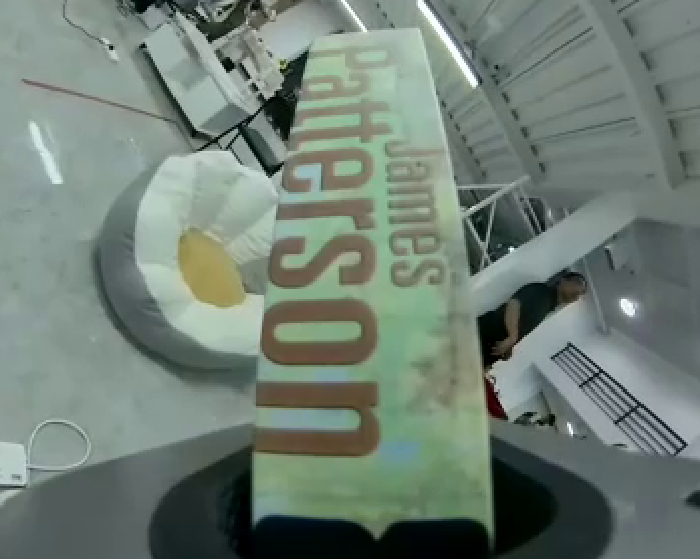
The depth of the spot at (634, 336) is 6.38 metres.
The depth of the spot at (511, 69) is 2.78 metres.
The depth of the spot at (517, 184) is 2.17 metres.
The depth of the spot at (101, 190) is 1.13 metres.
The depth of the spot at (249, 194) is 1.41 metres.
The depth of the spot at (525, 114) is 3.09 metres.
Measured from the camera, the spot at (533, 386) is 7.99 metres away.
